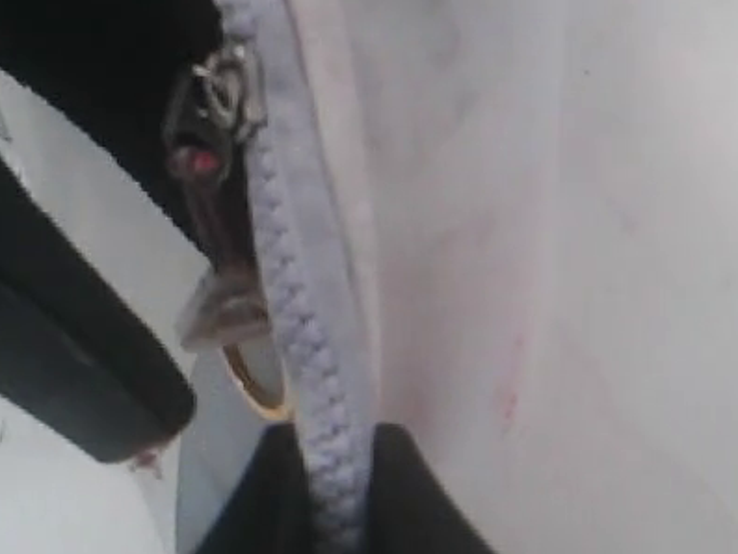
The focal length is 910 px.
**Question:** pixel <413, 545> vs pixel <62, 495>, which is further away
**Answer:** Pixel <62, 495>

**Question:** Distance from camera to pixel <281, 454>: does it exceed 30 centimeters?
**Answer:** Nope

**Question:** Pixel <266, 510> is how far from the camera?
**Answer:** 9.4 centimeters

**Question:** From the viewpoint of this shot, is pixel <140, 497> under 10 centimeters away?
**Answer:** Nope

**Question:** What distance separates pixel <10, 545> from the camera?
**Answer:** 30.0 centimeters

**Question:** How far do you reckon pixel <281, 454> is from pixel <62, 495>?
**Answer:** 22.4 centimeters

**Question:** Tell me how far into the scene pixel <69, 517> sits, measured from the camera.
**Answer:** 30.1 centimeters

